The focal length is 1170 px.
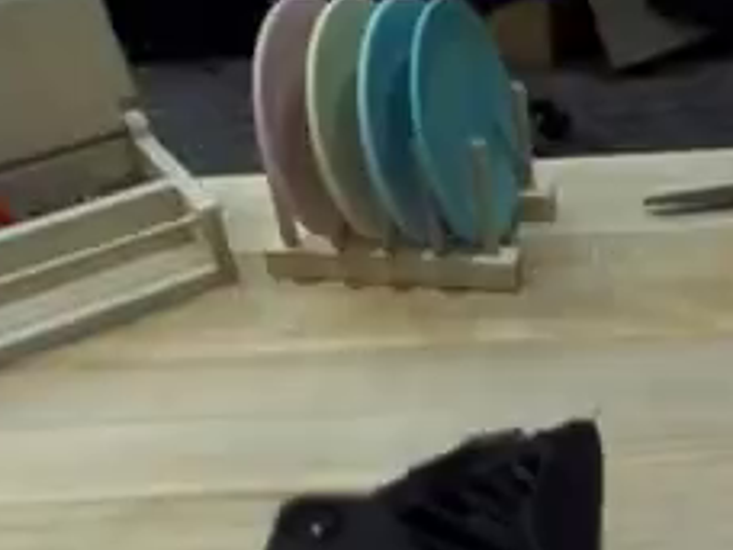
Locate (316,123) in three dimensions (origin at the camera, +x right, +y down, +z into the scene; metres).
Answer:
(-0.019, -0.065, 0.528)

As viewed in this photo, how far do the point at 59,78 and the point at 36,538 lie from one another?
0.871ft

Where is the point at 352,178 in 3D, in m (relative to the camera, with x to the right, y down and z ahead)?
(-0.004, -0.042, 0.534)

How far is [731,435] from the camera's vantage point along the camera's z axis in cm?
43.9

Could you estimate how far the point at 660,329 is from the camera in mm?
509

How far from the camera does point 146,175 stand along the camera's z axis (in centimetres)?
66.0

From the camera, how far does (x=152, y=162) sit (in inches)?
25.13

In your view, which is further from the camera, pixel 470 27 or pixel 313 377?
pixel 470 27

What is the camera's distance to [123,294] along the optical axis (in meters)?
0.587

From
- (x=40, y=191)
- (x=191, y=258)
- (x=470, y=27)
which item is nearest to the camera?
(x=470, y=27)

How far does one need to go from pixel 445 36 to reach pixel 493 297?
0.392ft

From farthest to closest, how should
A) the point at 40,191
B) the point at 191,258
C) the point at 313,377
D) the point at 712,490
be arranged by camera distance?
the point at 40,191 > the point at 191,258 > the point at 313,377 > the point at 712,490

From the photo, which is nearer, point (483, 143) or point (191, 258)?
point (483, 143)

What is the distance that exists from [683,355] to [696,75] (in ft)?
8.251

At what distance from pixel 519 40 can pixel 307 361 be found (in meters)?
2.542

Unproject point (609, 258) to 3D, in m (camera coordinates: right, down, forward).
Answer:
(0.119, -0.009, 0.566)

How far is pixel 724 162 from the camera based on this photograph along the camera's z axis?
629 millimetres

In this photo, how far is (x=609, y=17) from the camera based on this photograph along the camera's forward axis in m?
2.895

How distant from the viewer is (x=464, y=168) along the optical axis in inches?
21.31

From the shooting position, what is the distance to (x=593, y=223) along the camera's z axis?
0.596m

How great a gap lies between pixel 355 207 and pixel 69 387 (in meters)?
0.147

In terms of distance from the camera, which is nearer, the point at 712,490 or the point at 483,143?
the point at 712,490

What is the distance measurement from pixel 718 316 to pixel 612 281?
0.059 metres
